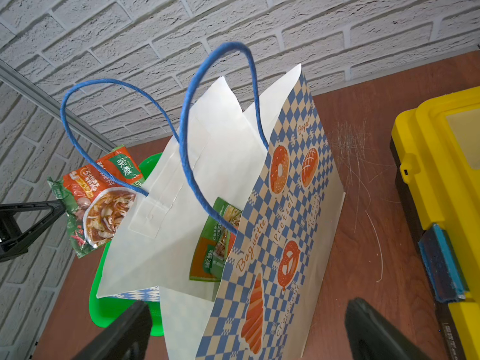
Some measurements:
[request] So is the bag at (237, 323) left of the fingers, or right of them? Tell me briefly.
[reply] With the gripper as reference, the bag at (237, 323) sits to the left.
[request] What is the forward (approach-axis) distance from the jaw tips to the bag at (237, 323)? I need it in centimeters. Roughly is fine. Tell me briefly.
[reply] The gripper's remaining advance to be level with the bag at (237, 323) is 5 cm.
